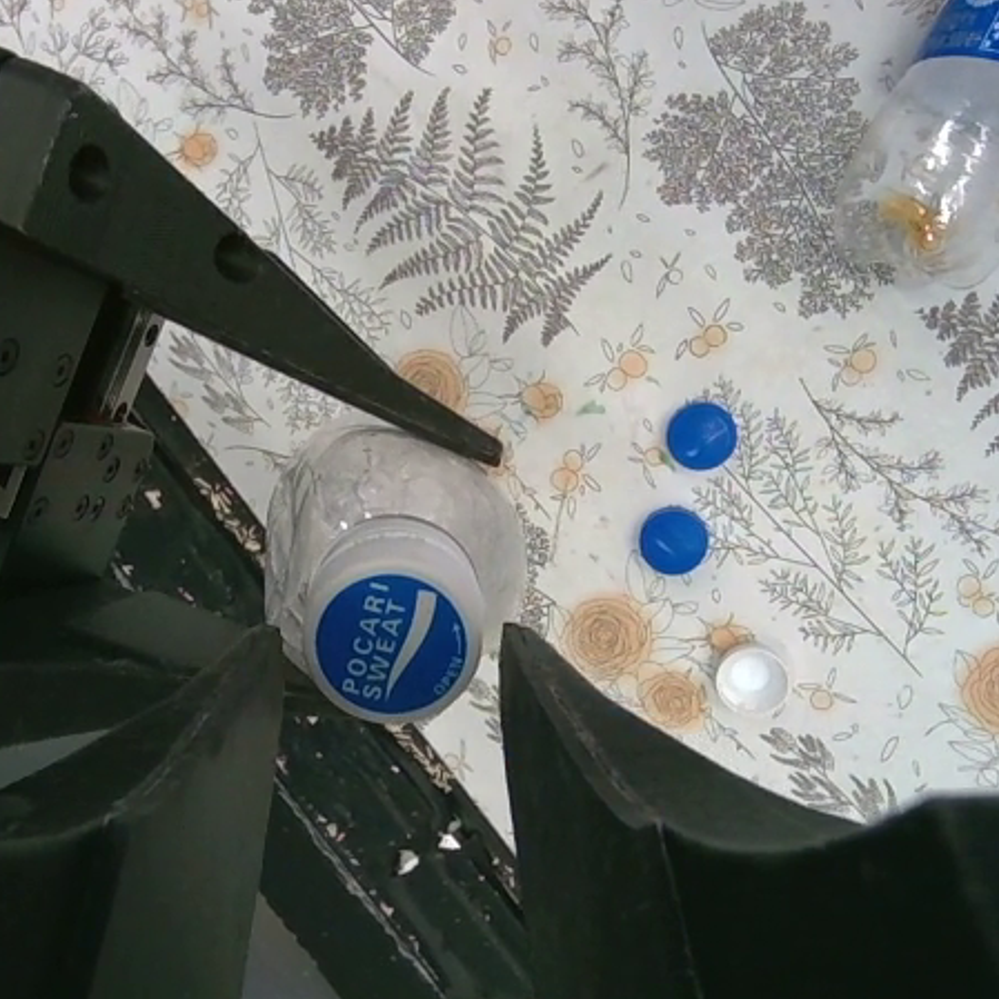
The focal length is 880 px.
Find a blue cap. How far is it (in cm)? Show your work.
Position in the image: (701, 437)
Edges: (666, 434), (737, 434)
Apparent span = 737 - 666 = 71 px
Actual span ≈ 3.0 cm
Distance = focal length · actual span / apparent span = 880 · 3.0 / 71 = 37.2 cm
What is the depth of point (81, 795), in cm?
7.7
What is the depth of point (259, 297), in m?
0.157
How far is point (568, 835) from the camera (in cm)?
8.5
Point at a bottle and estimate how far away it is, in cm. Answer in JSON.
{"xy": [394, 570], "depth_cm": 13.9}
